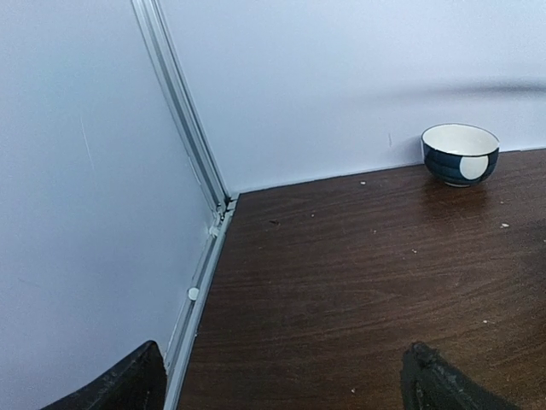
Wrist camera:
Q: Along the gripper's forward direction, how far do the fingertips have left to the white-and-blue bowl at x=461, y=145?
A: 31.3 centimeters
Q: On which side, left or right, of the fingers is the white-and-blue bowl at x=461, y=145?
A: Right
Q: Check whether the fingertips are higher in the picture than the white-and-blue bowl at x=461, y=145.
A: No
